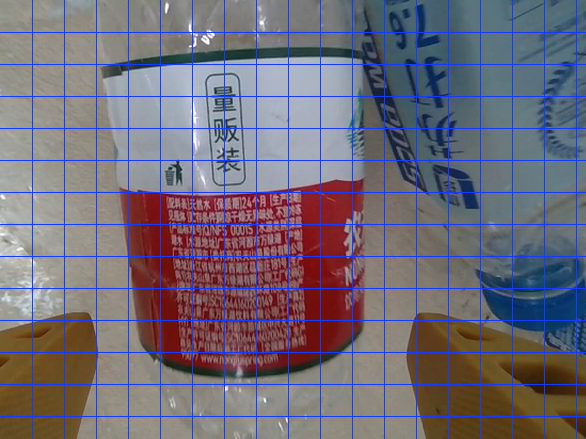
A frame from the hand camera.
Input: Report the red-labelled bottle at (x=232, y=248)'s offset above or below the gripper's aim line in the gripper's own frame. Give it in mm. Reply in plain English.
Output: A correction of 24 mm up.
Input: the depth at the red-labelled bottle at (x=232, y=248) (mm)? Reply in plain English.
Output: Around 81 mm.
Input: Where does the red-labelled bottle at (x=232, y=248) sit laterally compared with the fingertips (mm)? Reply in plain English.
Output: From here, 4 mm to the left.
